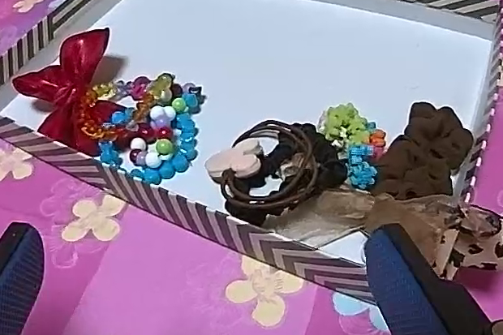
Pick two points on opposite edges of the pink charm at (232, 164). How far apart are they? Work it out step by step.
Actual size ≈ 3.1 cm
Edge pixels: (210, 175), (260, 151)
Size in pixels = √((260 − 210)² + (175 − 151)²) = 55 px
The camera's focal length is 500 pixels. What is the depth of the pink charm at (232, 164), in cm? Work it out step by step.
Depth = focal length × actual size / size in pixels = 500 × 3.1 / 55 = 28.2 cm
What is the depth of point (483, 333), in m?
0.072
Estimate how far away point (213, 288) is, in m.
0.236
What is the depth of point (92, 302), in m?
0.241
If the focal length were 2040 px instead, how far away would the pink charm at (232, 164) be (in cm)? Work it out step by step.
Depth = focal length × actual size / size in pixels = 2040 × 3.1 / 55 = 115.0 cm
